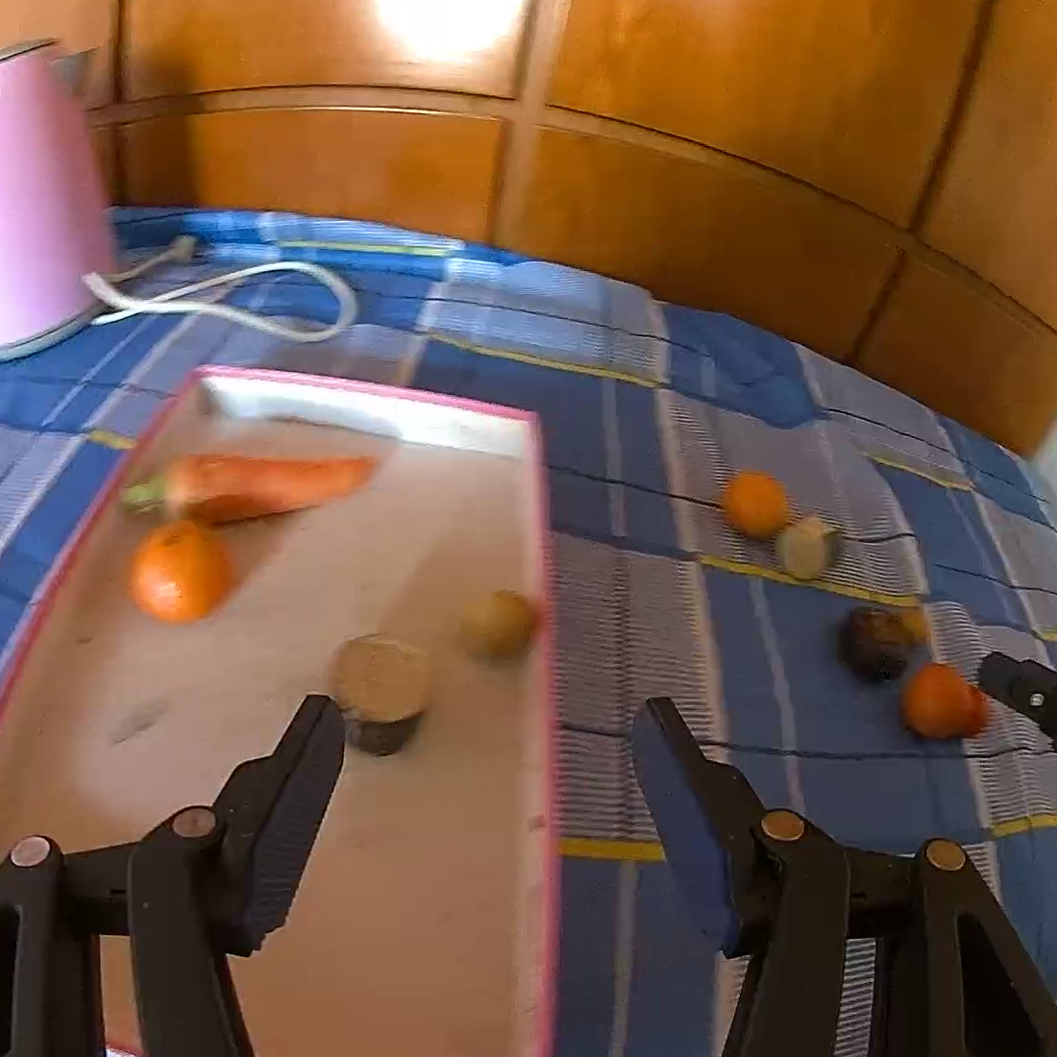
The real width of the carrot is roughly 2.6 cm.
